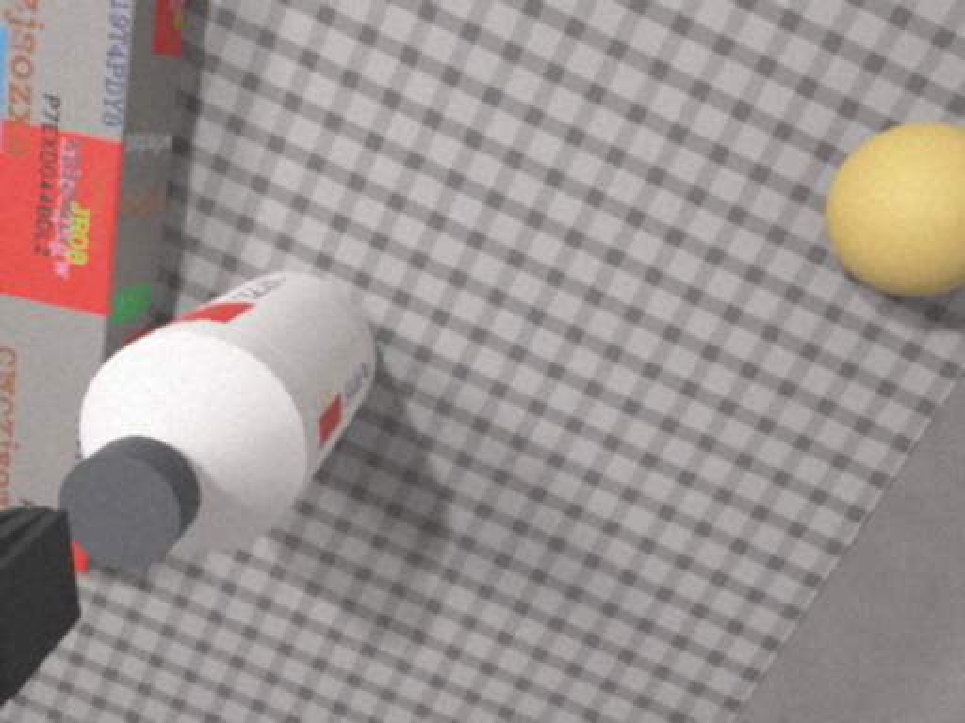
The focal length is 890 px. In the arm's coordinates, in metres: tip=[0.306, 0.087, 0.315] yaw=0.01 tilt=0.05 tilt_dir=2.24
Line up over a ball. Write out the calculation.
Ball: at (901, 209)
Going straight down, the gripper lands at: (542, 244)
Offset right in the image ≈ 0.110 m
Offset up in the image ≈ 0.020 m
Image right, in the arm's axes = (cos(yaw), sin(yaw)) = (cos(0.01), sin(0.01)) = (1.000, 0.010)
Image up, in the arm's axes = (-sin(yaw), cos(yaw)) = (-0.010, 1.000)
Move = offset right · image right + offset up · image up = 0.110 · (1.000, 0.010) + 0.020 · (-0.010, 1.000) = (0.110, 0.021) m
Goal = tip + move = (0.306, 0.087) + (0.110, 0.021) = (0.416, 0.108) m
Length of the move = √(0.110² + 0.021²) = 0.112 m
Already lined up (within 0.02 m)? 0.112 ≥ 0.02, so no
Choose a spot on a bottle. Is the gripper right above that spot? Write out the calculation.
Bottle: at (217, 420)
Going straight down, the gripper lands at: (542, 244)
Offset right in the image ≈ -0.083 m
Offset up in the image ≈ -0.031 m
Image right, in the arm's axes = (cos(yaw), sin(yaw)) = (cos(0.01), sin(0.01)) = (1.000, 0.010)
Image up, in the arm's axes = (-sin(yaw), cos(yaw)) = (-0.010, 1.000)
Move = offset right · image right + offset up · image up = -0.083 · (1.000, 0.010) + (-0.031) · (-0.010, 1.000) = (-0.083, -0.032) m
Goal = tip + move = (0.306, 0.087) + (-0.083, -0.032) = (0.223, 0.055) m
Length of the move = √((-0.083)² + (-0.032)²) = 0.089 m
Lined up (within 0.02 m)? 0.089 ≥ 0.02, so no
